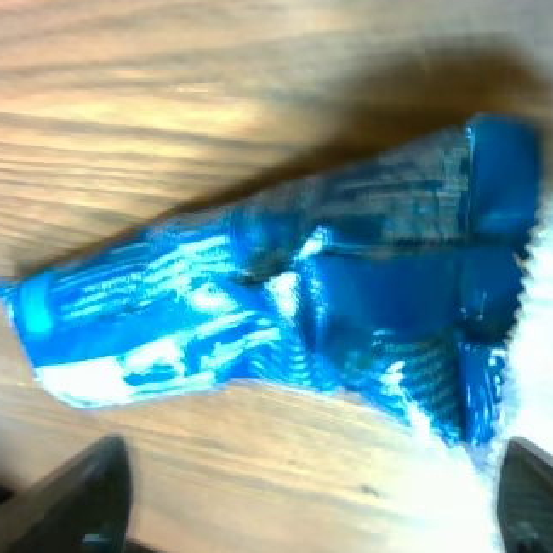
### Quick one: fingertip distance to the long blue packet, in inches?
1.2

